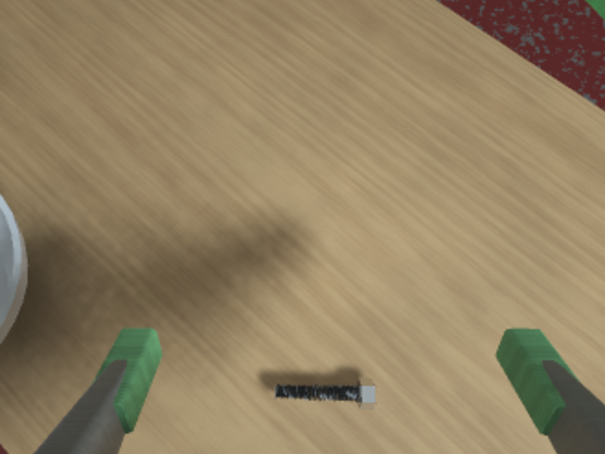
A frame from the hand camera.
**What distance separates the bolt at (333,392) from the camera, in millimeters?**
173 mm.

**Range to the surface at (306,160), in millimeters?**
230 mm.

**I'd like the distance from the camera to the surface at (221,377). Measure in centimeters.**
18.1 cm.

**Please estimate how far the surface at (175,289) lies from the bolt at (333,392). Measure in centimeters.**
9.4 cm.

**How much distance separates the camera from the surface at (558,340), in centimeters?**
19.6 cm.

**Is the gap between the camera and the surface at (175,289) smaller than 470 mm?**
Yes.

